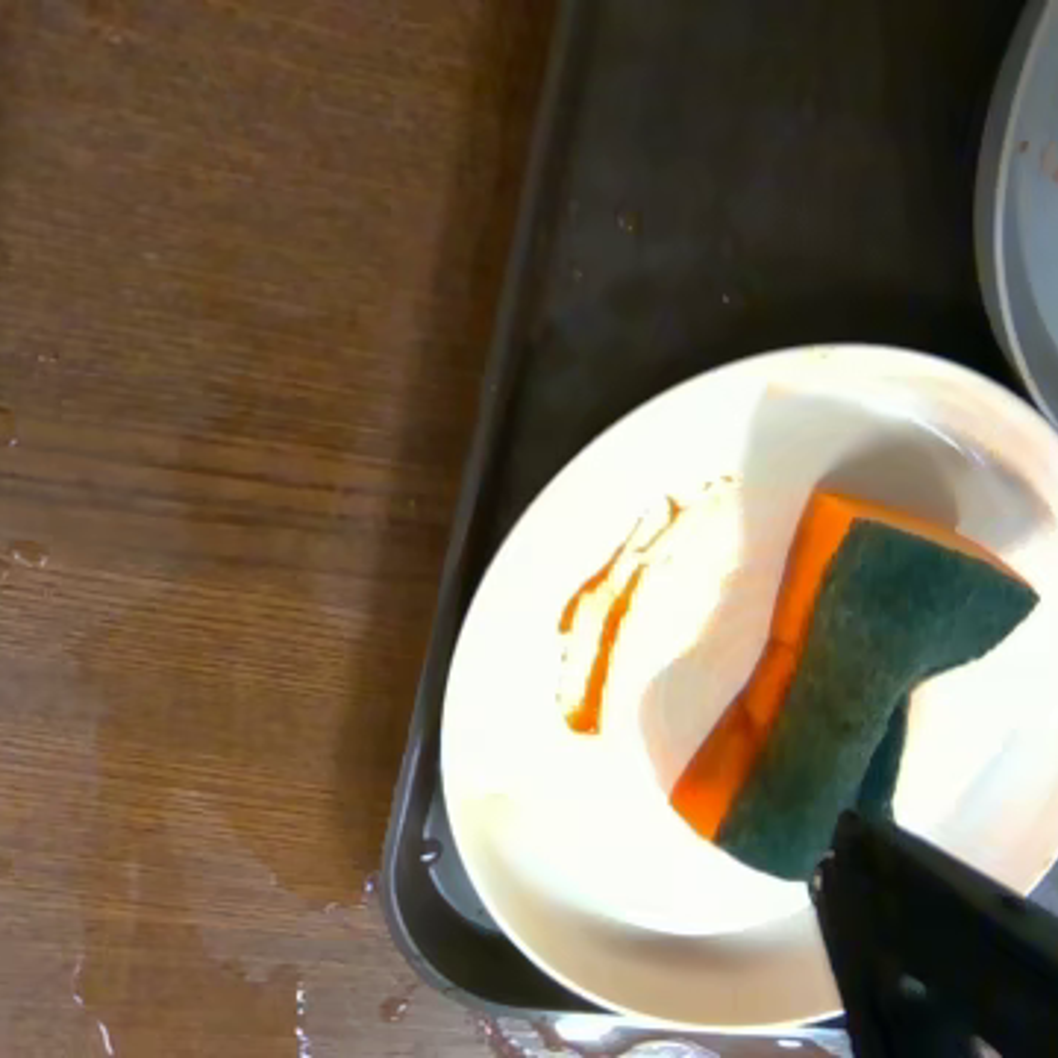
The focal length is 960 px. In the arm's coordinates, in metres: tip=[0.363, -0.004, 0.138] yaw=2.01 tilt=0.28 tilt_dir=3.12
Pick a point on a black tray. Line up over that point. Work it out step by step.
Black tray: pixel (747, 221)
Going straight down, the gripper lands at: (314, 548)
Offset right in the image ≈ 0.108 m
Offset up in the image ≈ 0.081 m
Image right, in the arm's axes = (cos(yaw), sin(yaw)) = (cos(2.01), sin(2.01)) = (-0.425, 0.905)
Image up, in the arm's axes = (-sin(yaw), cos(yaw)) = (-0.905, -0.425)
Move = offset right × image right + offset up × image up = 0.108 × (-0.425, 0.905) + 0.081 × (-0.905, -0.425) = (-0.119, 0.063) m
New position = tip + move = (0.363, -0.004) + (-0.119, 0.063) = (0.244, 0.059) m
Distance to move = √((-0.119)² + 0.063²) = 0.135 m
Already lined up (within 0.02 m)? 0.135 ≥ 0.02, so no
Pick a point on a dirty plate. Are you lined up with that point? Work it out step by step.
Dirty plate: pixel (674, 936)
Going straight down, the gripper lands at: (314, 548)
Offset right in the image ≈ 0.104 m
Offset up in the image ≈ -0.118 m
Image right, in the arm's axes = (cos(yaw), sin(yaw)) = (cos(2.01), sin(2.01)) = (-0.425, 0.905)
Image up, in the arm's axes = (-sin(yaw), cos(yaw)) = (-0.905, -0.425)
Move = offset right × image right + offset up × image up = 0.104 × (-0.425, 0.905) + (-0.118) × (-0.905, -0.425) = (0.063, 0.144) m
New position = tip + move = (0.363, -0.004) + (0.063, 0.144) = (0.426, 0.140) m
Distance to move = √(0.063² + 0.144²) = 0.157 m
Lined up (within 0.02 m)? 0.157 ≥ 0.02, so no
